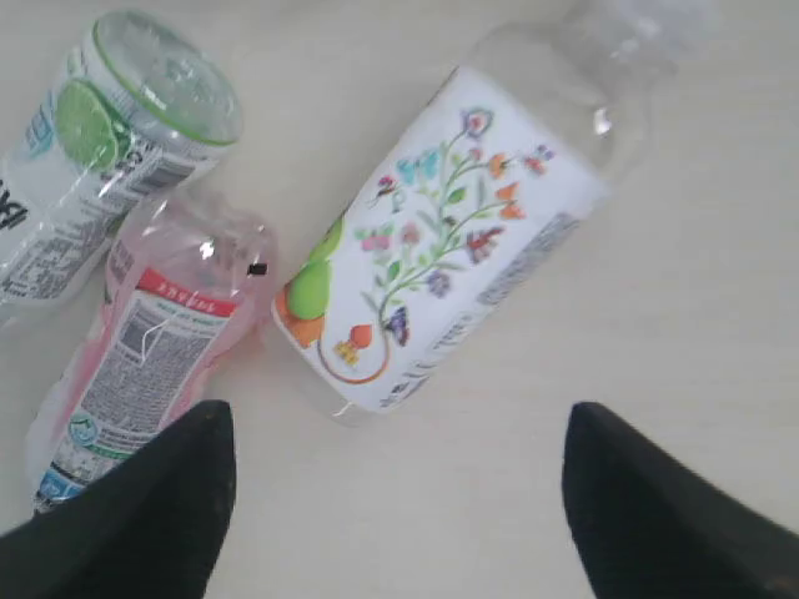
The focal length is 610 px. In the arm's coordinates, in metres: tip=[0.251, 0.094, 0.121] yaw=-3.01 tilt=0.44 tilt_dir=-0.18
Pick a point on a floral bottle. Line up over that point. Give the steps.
Floral bottle: pixel (517, 149)
Spot straight below the gripper: (531, 290)
Error right in the picture ≈ 0.002 m
Error up in the picture ≈ 0.054 m
Picture right, in the arm's axes = (cos(yaw), sin(yaw)) = (cos(-3.01), sin(-3.01)) = (-0.991, -0.131)
Picture up, in the arm's axes = (-sin(yaw), cos(yaw)) = (0.131, -0.991)
Move = error right × picture right + error up × picture up = 0.002 × (-0.991, -0.131) + 0.054 × (0.131, -0.991) = (0.005, -0.054) m
Target = tip + move = (0.251, 0.094) + (0.005, -0.054) = (0.256, 0.040) m
Length of the move = √(0.005² + (-0.054)²) = 0.054 m
Lined up to begin with (within 0.02 m)? 0.054 ≥ 0.02, so no
